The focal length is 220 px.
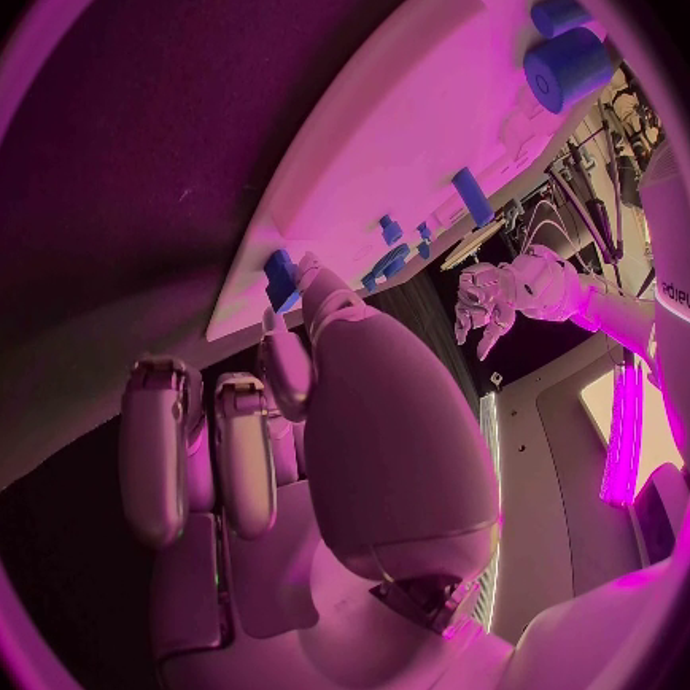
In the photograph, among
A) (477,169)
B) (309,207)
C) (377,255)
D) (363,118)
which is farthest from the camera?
(377,255)

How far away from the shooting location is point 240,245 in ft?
0.32

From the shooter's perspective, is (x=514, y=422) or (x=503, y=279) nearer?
(x=503, y=279)

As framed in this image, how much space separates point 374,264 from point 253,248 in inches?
7.85

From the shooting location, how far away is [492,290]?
0.31m

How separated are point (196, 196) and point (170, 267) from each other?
0.113 feet

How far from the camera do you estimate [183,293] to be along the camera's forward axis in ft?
0.31

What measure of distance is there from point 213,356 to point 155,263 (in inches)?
6.49

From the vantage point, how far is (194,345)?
0.16m

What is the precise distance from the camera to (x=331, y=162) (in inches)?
2.54

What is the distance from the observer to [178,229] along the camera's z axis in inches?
2.49

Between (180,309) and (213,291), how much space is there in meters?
0.02

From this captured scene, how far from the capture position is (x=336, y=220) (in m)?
0.10

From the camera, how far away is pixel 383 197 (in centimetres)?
11.0

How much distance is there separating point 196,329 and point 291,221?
0.11 metres

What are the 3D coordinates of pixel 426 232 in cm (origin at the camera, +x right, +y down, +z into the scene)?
(10.5, -11.4, 25.0)

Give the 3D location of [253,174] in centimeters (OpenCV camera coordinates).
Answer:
(-3.4, -5.3, 6.8)

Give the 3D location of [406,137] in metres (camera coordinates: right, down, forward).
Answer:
(0.025, -0.066, 0.069)

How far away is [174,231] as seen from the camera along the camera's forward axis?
6.2 centimetres

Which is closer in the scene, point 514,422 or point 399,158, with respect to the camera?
point 399,158

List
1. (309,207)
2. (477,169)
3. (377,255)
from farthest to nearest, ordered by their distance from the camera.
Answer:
(377,255), (477,169), (309,207)

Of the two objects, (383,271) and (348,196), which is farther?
(383,271)

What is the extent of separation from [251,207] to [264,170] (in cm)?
1.7
